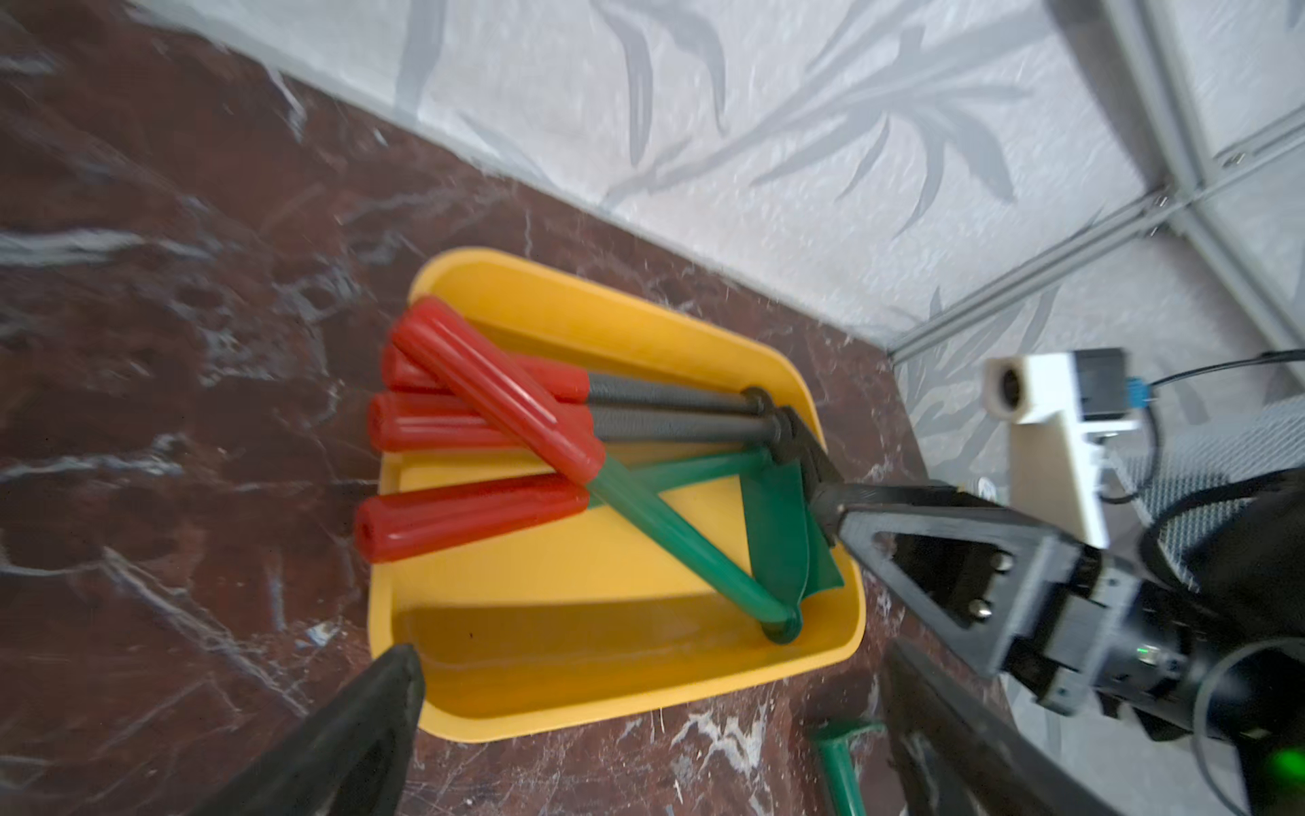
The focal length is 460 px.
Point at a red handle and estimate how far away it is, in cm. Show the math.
Position in the image: (494, 392)
Edges: (405, 312), (601, 467)
Apparent span = sqrt((601 - 405)**2 + (467 - 312)**2) = 250 px
True span ~ 11.3 cm
Depth = focal length * true span / apparent span = 460 * 11.3 / 250 = 20.8 cm
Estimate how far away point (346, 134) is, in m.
0.35
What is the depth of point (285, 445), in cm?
25.0
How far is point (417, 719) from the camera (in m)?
0.09
